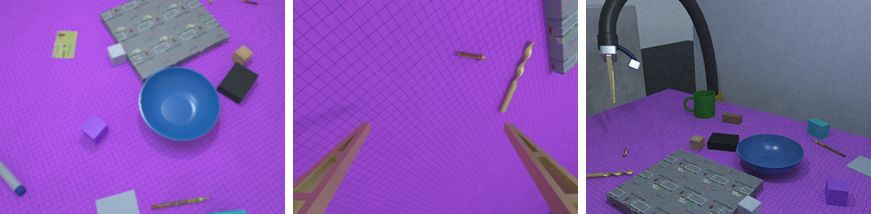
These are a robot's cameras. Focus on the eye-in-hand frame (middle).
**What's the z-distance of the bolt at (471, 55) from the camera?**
22.8 centimeters

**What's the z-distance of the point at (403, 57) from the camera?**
19.9 centimeters

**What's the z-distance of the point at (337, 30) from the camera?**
16.1 centimeters

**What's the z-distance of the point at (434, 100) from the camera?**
24.7 centimeters

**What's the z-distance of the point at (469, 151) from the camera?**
34.4 centimeters

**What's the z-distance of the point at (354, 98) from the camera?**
19.8 centimeters

